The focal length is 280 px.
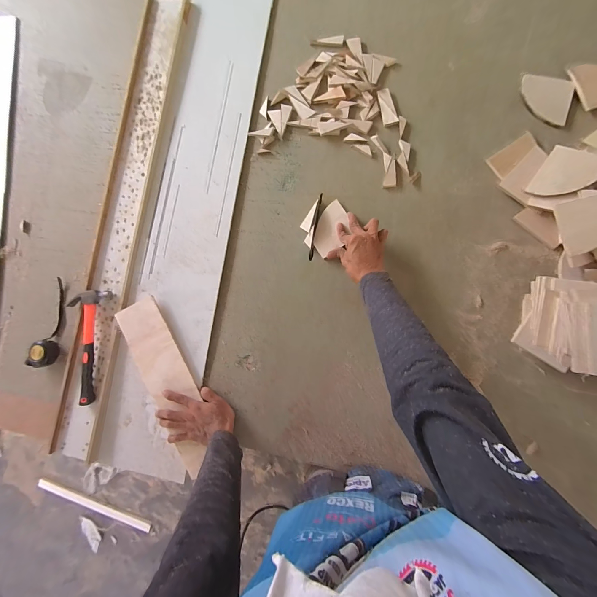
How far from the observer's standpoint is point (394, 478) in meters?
0.520

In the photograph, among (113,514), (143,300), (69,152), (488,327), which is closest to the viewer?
(488,327)

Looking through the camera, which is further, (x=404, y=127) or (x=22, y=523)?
(x=22, y=523)

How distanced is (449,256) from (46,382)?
1.010 metres

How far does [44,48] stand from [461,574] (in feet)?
4.334

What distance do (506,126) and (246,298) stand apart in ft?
2.232

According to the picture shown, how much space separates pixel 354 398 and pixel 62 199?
0.889 m

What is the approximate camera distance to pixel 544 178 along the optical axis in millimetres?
547

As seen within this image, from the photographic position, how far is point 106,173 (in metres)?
0.707

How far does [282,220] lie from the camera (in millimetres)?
654

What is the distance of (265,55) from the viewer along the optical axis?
0.688m

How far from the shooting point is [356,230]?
0.577 metres

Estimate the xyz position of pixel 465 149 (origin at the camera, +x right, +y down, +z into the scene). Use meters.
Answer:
(0.365, -0.327, 0.607)

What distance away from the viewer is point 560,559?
0.614 feet

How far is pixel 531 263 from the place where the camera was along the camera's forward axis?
57.3 cm

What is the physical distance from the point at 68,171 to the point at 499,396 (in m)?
1.153

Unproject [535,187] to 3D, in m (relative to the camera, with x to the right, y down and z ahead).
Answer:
(0.471, -0.220, 0.553)

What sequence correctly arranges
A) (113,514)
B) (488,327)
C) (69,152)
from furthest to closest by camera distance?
(113,514)
(69,152)
(488,327)

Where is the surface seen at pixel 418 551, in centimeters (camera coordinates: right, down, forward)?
(10.6, 22.3, 24.6)

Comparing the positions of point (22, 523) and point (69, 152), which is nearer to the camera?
point (69, 152)

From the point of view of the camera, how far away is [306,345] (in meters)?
0.623

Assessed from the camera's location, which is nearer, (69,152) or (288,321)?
(288,321)

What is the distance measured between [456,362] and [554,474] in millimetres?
255
